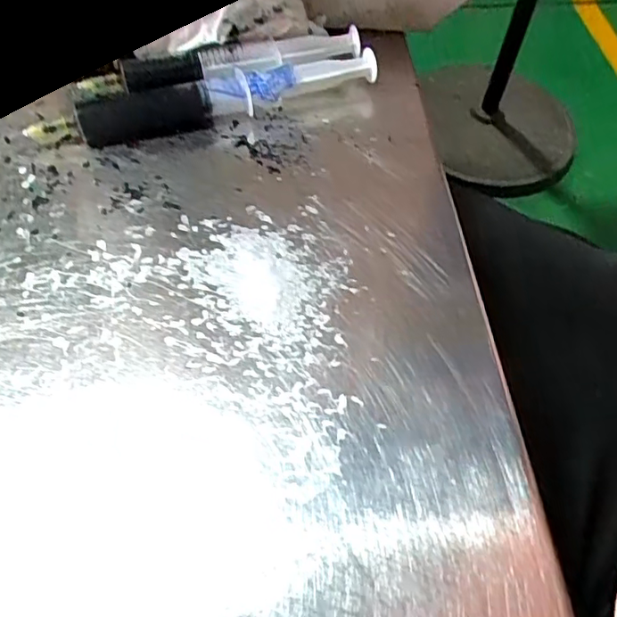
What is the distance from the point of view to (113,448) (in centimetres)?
24.6

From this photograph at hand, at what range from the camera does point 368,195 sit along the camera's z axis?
27.1 cm

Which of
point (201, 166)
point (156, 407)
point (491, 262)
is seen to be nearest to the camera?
point (156, 407)

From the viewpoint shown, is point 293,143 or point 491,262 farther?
point 491,262

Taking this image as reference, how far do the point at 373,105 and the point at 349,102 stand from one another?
0.013 m

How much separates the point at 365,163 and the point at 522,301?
12.7 cm

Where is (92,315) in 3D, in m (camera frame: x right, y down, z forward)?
(-0.088, 0.003, 0.244)

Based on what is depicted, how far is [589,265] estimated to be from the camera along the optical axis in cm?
33.5

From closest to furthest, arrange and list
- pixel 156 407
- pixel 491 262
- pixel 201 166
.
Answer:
pixel 156 407
pixel 201 166
pixel 491 262

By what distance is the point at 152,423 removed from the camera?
24.6 cm

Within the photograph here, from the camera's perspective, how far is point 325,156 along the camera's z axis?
0.280m

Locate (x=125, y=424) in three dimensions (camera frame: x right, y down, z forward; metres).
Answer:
(-0.075, 0.048, 0.247)

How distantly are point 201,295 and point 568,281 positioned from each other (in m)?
0.209

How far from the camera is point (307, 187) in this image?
27.1cm

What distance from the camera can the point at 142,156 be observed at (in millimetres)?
278

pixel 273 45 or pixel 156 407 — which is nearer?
pixel 156 407

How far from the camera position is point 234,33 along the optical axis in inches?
11.66

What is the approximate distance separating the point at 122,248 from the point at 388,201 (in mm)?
117

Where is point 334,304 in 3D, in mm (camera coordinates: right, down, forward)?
(10, -2, 238)

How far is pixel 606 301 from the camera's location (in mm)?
334

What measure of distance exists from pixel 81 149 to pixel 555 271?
253 millimetres

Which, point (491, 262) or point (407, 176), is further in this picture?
point (491, 262)

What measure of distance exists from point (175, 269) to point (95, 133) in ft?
0.283
